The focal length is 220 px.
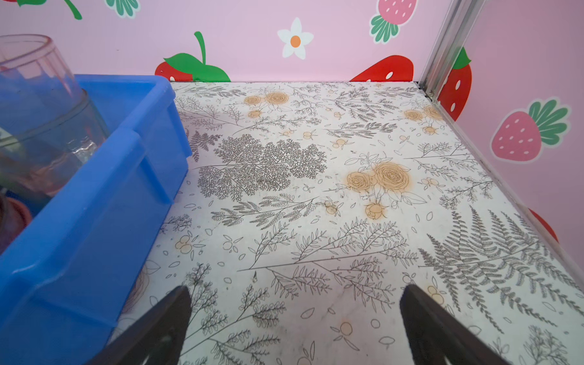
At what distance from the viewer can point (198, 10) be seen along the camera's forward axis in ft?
1.19

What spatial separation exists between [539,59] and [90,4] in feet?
2.14

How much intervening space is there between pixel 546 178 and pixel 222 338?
38.1 cm

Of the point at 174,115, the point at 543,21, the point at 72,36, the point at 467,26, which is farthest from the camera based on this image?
the point at 72,36

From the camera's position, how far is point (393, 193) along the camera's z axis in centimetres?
24.2

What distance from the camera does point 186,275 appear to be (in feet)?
0.62

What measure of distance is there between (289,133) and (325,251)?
6.63 inches

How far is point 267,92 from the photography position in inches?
14.94

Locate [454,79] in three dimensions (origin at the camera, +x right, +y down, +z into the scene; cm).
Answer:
(30.3, -18.0, 39.5)

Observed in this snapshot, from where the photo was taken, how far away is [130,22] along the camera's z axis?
371 mm

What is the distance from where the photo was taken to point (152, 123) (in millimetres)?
172

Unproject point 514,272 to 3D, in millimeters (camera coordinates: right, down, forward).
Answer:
(193, 73, 188)

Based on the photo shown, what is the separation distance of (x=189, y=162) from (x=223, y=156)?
0.04 meters

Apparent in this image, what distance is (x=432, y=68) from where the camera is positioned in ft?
1.34

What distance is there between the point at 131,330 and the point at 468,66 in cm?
51.3

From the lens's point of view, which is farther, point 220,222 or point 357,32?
point 357,32

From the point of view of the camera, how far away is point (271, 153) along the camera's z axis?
28.3cm

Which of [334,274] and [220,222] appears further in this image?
[220,222]

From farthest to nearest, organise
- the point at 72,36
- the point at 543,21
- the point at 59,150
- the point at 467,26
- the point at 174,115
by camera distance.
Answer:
1. the point at 72,36
2. the point at 467,26
3. the point at 543,21
4. the point at 174,115
5. the point at 59,150

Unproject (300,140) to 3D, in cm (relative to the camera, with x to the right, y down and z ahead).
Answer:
(1.2, -5.4, 29.8)

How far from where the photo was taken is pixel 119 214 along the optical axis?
0.501 ft

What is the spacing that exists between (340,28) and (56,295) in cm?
45.9

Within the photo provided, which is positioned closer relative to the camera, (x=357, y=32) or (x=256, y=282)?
(x=256, y=282)
